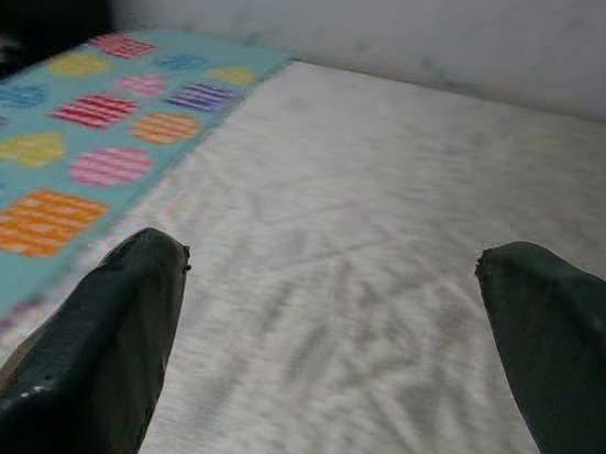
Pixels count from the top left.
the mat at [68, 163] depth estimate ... 755 millimeters.
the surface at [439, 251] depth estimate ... 659 millimeters.
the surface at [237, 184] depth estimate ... 749 millimeters.
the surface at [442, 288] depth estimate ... 597 millimeters.
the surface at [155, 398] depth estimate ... 83 millimeters.
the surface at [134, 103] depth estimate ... 945 millimeters.
